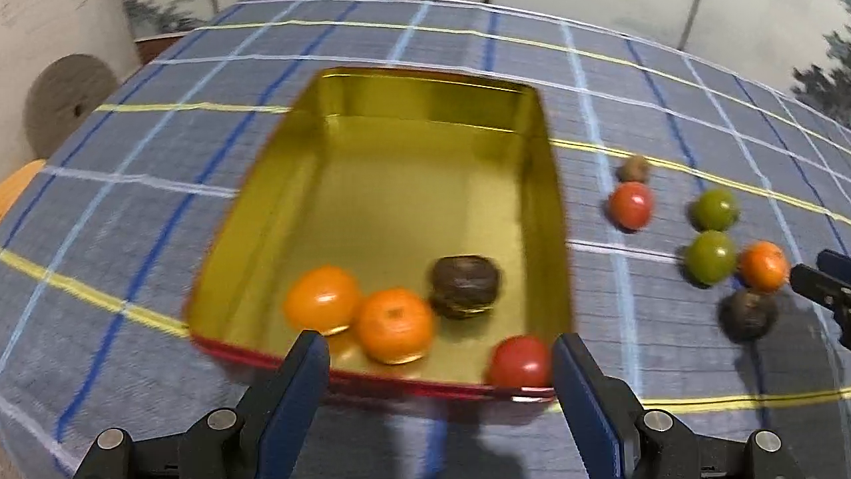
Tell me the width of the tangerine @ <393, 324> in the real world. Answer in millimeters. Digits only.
38

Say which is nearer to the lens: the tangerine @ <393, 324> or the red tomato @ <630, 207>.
tangerine

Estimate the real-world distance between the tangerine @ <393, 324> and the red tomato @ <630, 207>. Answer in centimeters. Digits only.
18

